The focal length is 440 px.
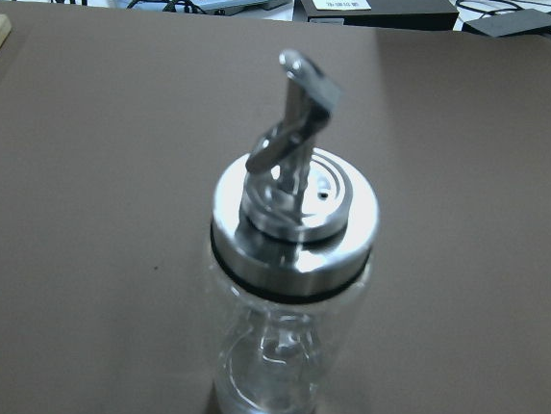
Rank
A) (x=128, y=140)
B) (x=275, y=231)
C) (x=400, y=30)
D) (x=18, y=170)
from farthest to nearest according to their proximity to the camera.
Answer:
1. (x=400, y=30)
2. (x=128, y=140)
3. (x=18, y=170)
4. (x=275, y=231)

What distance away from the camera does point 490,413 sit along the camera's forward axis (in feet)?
0.85

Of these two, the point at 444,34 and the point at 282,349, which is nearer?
the point at 282,349

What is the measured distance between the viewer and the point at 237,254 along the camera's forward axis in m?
0.13

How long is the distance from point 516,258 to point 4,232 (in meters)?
0.37

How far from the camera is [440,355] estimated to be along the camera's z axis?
27.9 cm

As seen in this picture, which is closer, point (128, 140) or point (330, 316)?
point (330, 316)

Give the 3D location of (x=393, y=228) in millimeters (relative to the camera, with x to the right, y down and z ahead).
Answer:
(89, 16, 339)

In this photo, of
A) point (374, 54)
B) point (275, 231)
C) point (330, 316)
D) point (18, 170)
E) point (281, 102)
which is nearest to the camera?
point (275, 231)

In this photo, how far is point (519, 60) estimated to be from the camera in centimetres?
50.6

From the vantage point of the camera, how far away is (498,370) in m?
0.28

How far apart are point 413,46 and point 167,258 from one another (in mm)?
375

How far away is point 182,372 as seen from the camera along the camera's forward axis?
10.20 inches

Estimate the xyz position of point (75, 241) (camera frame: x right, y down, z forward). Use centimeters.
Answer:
(-14.0, 2.4, 30.9)

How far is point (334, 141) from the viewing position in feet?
1.30

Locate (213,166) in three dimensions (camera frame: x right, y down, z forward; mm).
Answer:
(-51, -34, 365)

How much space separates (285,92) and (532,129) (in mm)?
239

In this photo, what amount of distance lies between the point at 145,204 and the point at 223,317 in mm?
194

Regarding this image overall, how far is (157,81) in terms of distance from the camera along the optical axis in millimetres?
429

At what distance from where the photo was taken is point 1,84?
408 millimetres

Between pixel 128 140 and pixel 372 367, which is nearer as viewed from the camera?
pixel 372 367

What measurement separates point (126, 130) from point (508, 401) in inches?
13.50

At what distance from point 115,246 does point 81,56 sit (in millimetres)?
242
